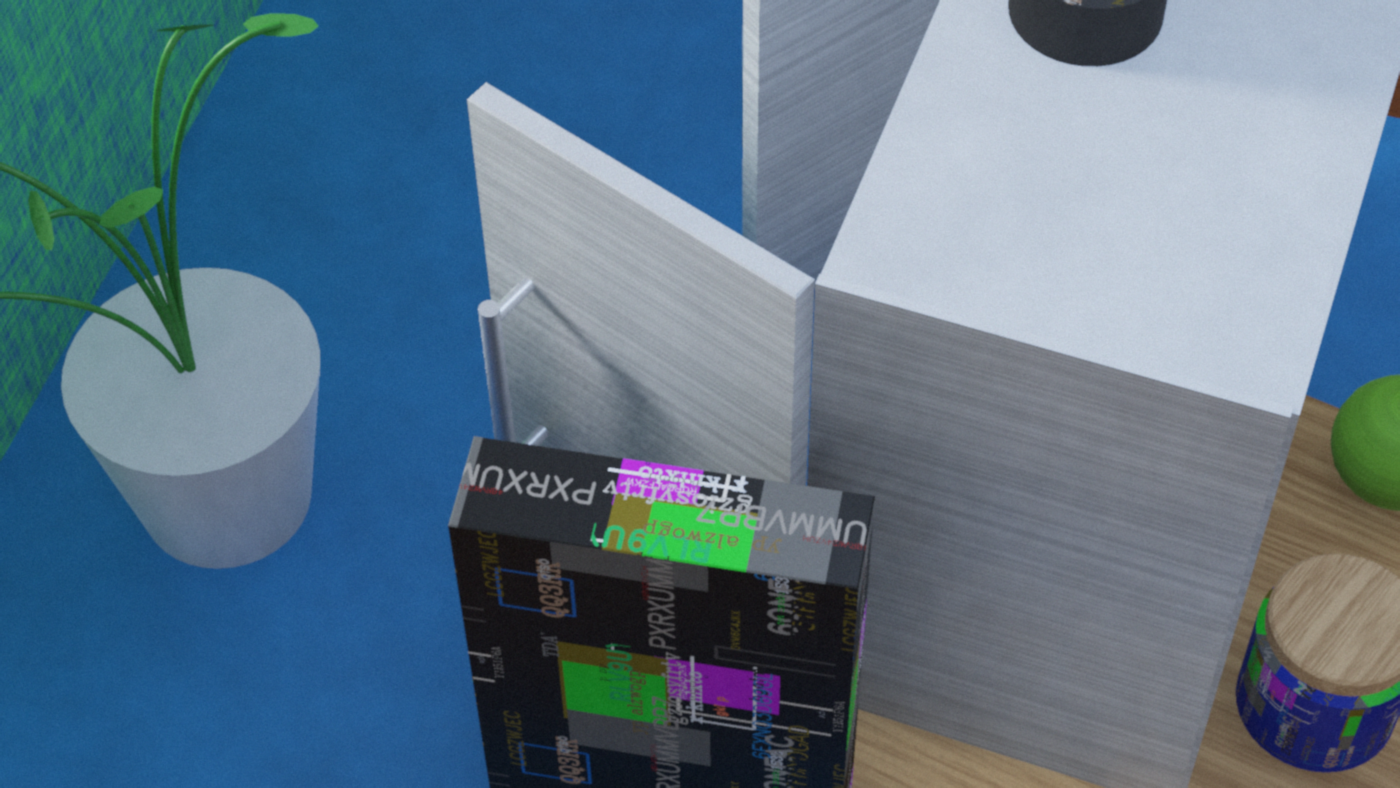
> Any idea how far the box located at [658, 622] is from the jar located at [1324, 664] in metres? Number only.
0.37
> How much farther than the jar located at [1324, 664] is the spot at pixel [674, 129] from the camera in metres? Number only.
0.35
> Which is further off, the spot at pixel [196, 311] or the spot at pixel [1040, 14]?
spot at pixel [196, 311]
> Which one is deeper in the image, the spot at pixel [191, 382] or the box located at [658, 622]?
spot at pixel [191, 382]
> Is the separation between the spot at pixel [765, 752] and the camera under 2 metres? (yes/no)
Yes.
> Taking 0.9 metres as the threshold, is the spot at pixel [369, 413] beyond it from the camera? (yes/no)
Yes.
> The spot at pixel [727, 27] — depth in metres? Number only.
1.80
